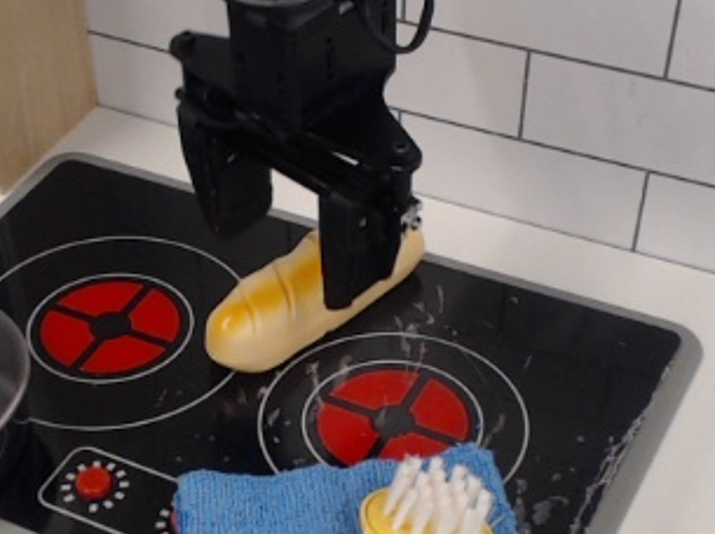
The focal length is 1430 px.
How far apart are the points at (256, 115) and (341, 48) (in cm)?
3.3
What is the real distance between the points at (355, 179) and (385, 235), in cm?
2.1
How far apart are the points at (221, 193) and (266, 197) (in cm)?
2.3
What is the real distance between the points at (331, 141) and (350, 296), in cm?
5.3
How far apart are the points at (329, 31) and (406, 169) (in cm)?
4.7
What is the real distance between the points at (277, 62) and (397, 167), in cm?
4.7
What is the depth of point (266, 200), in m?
0.50
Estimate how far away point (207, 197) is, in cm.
48.4
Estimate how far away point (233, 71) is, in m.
0.43
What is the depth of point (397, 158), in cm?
41.3
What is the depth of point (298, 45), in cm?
41.1
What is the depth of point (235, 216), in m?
0.50
